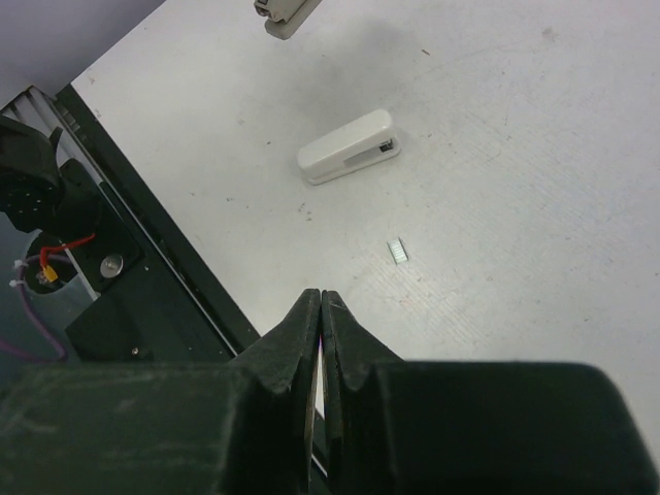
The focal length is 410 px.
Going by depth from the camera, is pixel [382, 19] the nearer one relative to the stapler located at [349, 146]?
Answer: Nope
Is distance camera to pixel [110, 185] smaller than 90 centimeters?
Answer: Yep
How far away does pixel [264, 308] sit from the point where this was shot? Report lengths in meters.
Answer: Pixel [264, 308] sits about 0.406 meters away.
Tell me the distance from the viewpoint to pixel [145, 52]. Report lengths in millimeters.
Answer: The camera is 585 millimeters from pixel [145, 52].
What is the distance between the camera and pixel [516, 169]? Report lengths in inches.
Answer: Maybe 15.4 inches.
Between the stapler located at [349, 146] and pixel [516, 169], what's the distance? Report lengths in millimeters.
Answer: 163 millimeters
